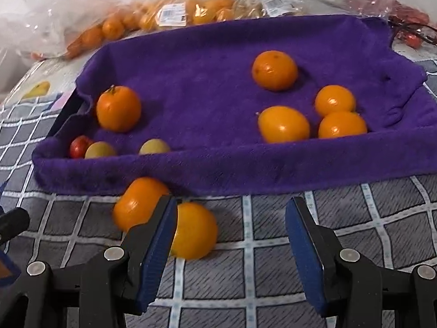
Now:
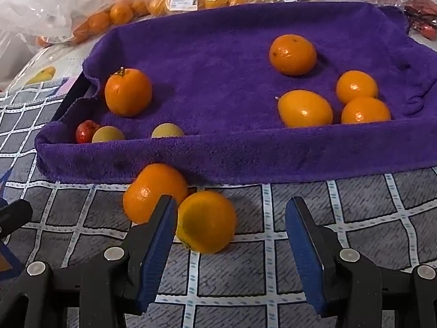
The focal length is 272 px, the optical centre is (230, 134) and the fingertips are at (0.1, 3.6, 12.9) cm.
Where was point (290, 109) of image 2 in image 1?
[269, 124]
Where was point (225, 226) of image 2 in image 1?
[208, 235]
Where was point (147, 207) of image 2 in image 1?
[136, 218]
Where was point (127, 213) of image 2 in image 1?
[118, 224]
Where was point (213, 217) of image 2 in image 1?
[196, 227]
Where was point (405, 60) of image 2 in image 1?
[385, 72]
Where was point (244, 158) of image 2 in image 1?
[225, 171]
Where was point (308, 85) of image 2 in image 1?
[289, 99]
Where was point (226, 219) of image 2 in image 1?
[208, 229]
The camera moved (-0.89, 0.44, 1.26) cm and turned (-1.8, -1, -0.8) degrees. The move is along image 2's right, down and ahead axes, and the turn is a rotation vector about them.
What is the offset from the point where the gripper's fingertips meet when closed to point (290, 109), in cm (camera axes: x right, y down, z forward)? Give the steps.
Match in image 1: (269, 124)
Lens distortion: small
With the camera's turn undone = (269, 124) rotated by (1.8, 1, 0.8) degrees = (274, 116)
Disparity in x = 274 - 290 = -16 px
Pixels from centre = 274 - 230 = 44 px
Depth = (focal length · move right - pixels from centre · move ahead) / disparity = (272 · (-0.89) - 44 · 1.26) / (-16) = (-242.08 - 55.44) / (-16) = -297.52 / (-16) = 18.6 cm
Right of the camera = (x - centre x) · depth / focal length = (290 - 230) · 18.6 / 272 = 4.1 cm
Down from the camera = (y - centre y) · depth / focal length = (109 - 134) · 18.6 / 272 = -1.7 cm
From the fingertips = (right, down, depth) - fingertips = (4.1, -1.7, 18.6) - (0.1, 3.6, 12.9) = (4.0, -5.3, 5.7) cm
Is that point where the fingertips would close? no
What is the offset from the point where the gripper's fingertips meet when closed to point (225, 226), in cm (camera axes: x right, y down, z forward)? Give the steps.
Match in image 1: (208, 235)
Lens distortion: too large to triangulate
Estimated depth ≈ 13.3 cm
Right of the camera ≈ -0.2 cm
Down from the camera ≈ 4.7 cm
From the fingertips = (right, down, depth) - fingertips = (-0.2, 4.7, 13.3) - (0.1, 3.6, 12.9) = (-0.3, 1.1, 0.4) cm
Is that point where the fingertips would close? maybe
